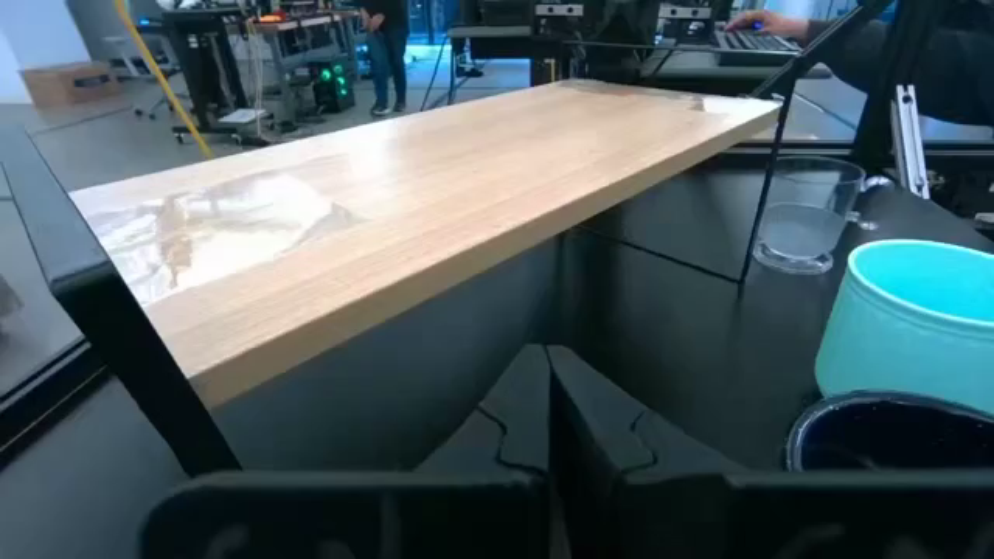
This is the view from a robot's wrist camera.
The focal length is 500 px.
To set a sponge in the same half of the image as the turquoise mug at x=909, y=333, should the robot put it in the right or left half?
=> Right
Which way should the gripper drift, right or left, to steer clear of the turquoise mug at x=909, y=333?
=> Left
